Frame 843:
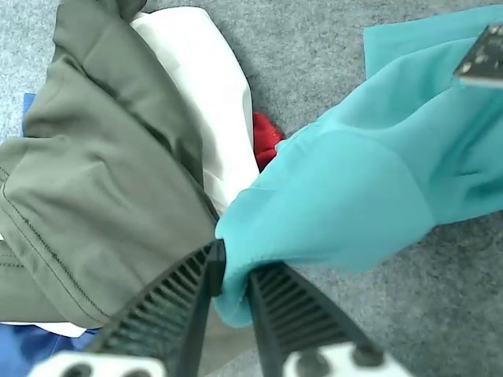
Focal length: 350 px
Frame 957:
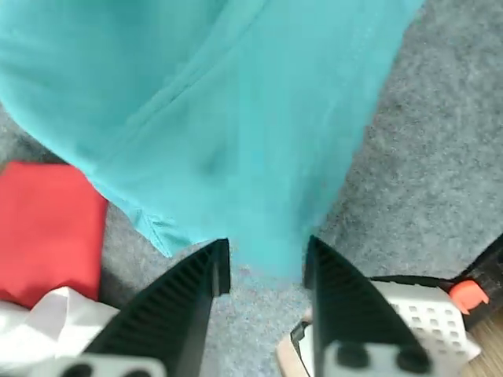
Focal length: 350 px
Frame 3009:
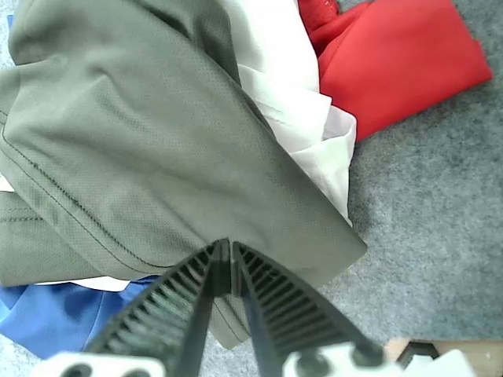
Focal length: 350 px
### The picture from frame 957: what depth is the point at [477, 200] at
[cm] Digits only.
20.2

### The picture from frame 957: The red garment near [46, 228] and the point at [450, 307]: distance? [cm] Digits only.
23.2

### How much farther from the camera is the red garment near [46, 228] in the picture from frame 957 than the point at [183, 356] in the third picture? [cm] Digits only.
10.6

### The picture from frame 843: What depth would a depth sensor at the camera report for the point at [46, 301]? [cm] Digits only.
23.1

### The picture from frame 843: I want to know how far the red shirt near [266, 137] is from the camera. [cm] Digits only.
27.2

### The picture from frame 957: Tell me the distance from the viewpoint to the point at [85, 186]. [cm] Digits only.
18.4

